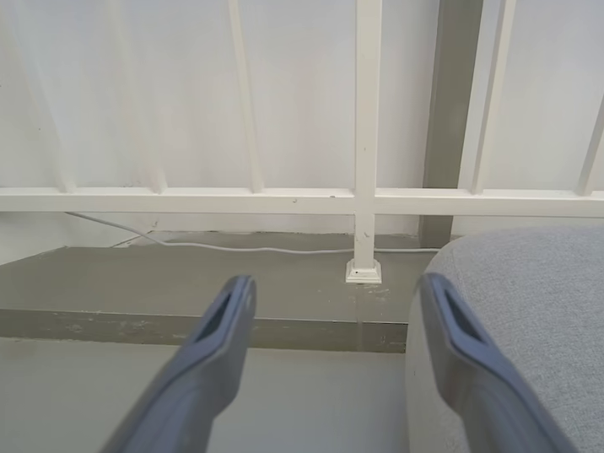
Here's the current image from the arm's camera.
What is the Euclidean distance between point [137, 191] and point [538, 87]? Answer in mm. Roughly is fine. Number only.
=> 834
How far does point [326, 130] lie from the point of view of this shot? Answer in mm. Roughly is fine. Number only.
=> 950
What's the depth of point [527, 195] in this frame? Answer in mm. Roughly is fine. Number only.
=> 711
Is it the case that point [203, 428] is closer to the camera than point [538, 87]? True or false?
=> true
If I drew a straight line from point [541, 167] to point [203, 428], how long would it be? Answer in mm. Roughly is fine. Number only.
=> 1020
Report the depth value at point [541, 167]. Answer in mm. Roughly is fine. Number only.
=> 912
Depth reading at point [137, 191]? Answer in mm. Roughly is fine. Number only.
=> 823
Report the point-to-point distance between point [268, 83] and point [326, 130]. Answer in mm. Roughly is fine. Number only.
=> 159
